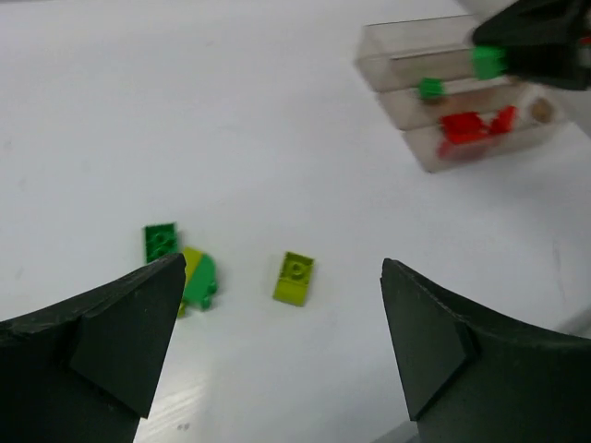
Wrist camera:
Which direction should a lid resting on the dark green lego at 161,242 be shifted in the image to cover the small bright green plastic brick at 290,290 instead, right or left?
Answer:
right
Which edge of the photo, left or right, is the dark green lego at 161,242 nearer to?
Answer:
left
